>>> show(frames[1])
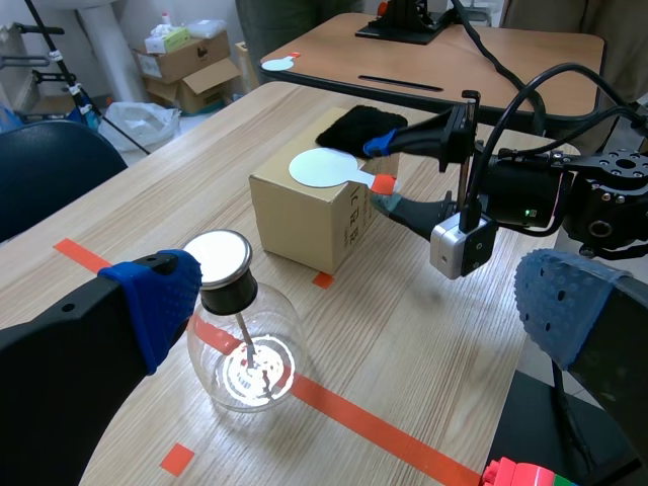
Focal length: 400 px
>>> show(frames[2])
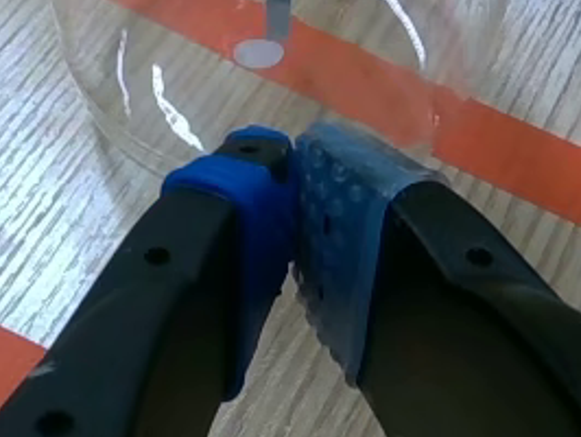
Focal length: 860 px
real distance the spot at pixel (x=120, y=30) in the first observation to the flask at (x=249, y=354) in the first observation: 237.6 centimetres
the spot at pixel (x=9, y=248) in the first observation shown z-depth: 48.0 centimetres
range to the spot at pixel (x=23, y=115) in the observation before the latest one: 170.8 centimetres
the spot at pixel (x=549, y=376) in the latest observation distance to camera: 8.5 centimetres
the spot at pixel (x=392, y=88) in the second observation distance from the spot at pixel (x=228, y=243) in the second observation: 10.0 centimetres
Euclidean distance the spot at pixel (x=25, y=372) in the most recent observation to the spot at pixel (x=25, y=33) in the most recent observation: 8.5 centimetres
